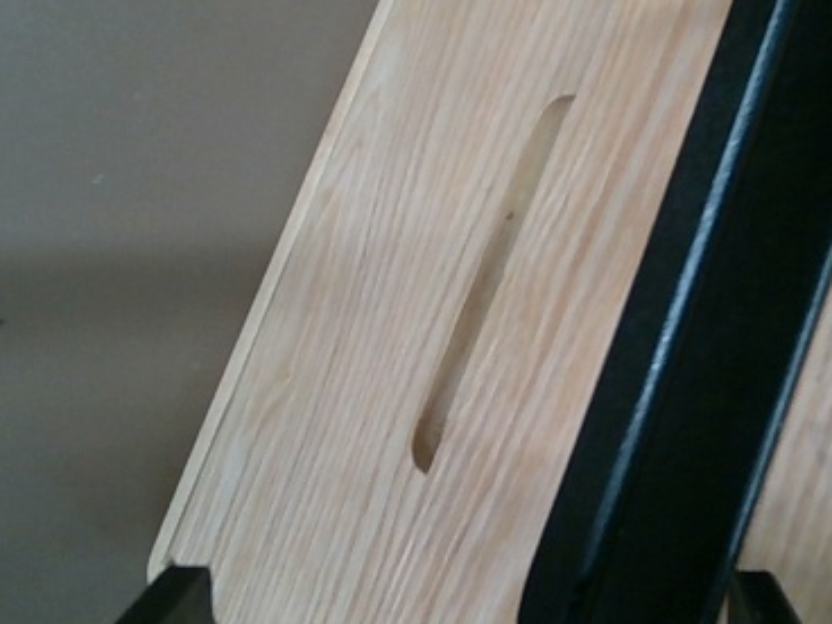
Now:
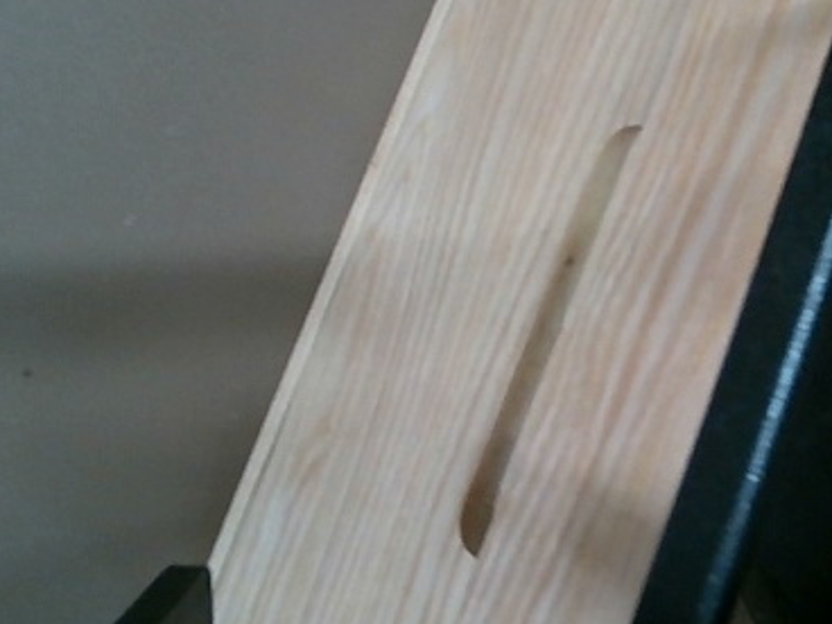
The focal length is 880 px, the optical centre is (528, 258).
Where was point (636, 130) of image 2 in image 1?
[570, 98]
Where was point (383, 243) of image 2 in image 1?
[338, 203]
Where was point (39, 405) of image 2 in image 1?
[12, 352]
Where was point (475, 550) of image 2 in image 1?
[426, 467]
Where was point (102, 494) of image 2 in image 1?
[71, 436]
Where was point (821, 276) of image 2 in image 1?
[712, 207]
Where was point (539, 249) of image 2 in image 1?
[483, 205]
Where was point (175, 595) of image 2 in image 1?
on the gripper
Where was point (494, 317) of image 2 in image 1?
[442, 266]
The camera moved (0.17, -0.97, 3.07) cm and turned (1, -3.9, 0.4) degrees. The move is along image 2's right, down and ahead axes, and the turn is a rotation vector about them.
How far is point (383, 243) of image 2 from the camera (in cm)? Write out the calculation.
Match in image 1: (338, 203)
Lens distortion: small
Without the rotation = (338, 203) rotated by (-1, 3.9, -0.4) degrees = (400, 220)
Disparity in y = 220 - 243 = -23 px
Pixels from centre = 220 - 258 = -38 px
Depth = (focal length * move down - pixels from centre * move ahead) / disparity = (880 * (-0.97) - (-38) * 3.07) / (-23) = (-853.6 - (-116.66)) / (-23) = -736.94 / (-23) = 32.0 cm
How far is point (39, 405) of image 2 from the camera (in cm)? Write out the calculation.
Match in image 1: (12, 352)
Lens distortion: small
Without the rotation = (12, 352) rotated by (-1, 3.9, -0.4) degrees = (89, 367)
Disparity in x = 89 - 39 = 50 px
Pixels from centre = 89 - 528 = -439 px
Depth = (focal length * move right - pixels from centre * move ahead) / disparity = (880 * 0.17 - (-439) * 3.07) / 50 = (149.6 - (-1347.73)) / 50 = 1497.33 / 50 = 29.9 cm
